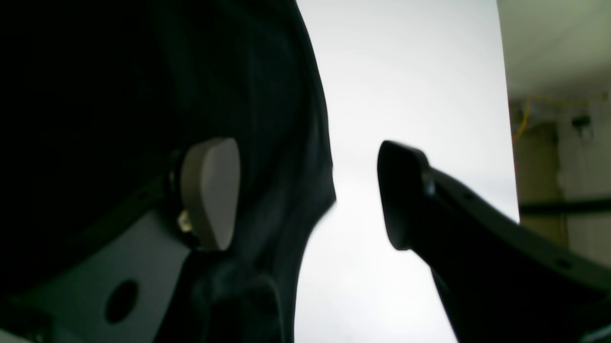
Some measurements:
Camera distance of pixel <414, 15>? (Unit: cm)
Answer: 29.2cm
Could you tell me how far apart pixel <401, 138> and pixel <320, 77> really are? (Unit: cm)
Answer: 9.9cm
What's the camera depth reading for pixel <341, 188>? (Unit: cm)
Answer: 23.3cm
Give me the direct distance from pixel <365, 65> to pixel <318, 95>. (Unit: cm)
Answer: 6.5cm
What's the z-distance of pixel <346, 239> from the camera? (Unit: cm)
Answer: 22.4cm
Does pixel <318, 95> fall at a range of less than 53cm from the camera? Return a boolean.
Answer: true
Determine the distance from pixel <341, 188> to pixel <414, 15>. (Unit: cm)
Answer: 22.0cm
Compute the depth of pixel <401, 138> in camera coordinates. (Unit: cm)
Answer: 25.5cm
